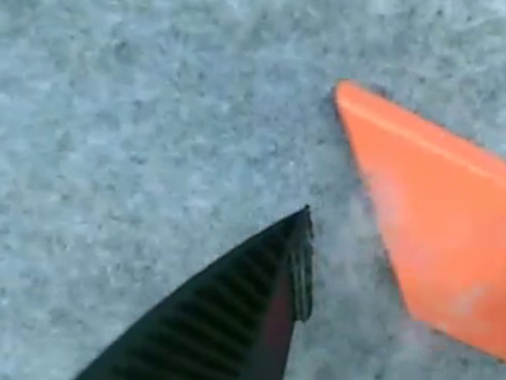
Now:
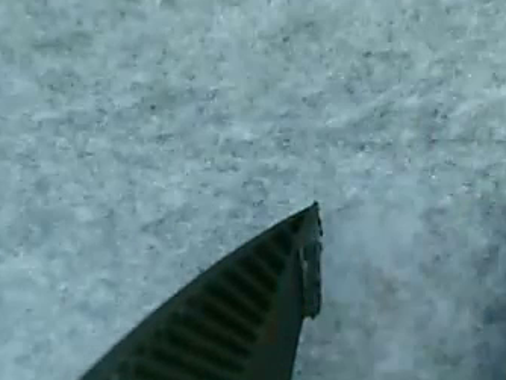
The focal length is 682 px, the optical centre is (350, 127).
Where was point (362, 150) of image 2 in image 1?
out of view
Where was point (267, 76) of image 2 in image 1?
out of view
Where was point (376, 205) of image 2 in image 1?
out of view
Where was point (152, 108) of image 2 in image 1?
out of view
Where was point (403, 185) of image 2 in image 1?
out of view
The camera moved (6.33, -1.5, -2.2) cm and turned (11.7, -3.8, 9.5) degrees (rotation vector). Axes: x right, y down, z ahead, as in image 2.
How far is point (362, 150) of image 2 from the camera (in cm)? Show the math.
Match in image 1: out of view, so can't triangulate
Depth by eye ≈ 13.1 cm
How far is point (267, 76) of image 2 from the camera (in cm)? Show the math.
Match in image 1: out of view, so can't triangulate
Depth by eye ≈ 12.7 cm
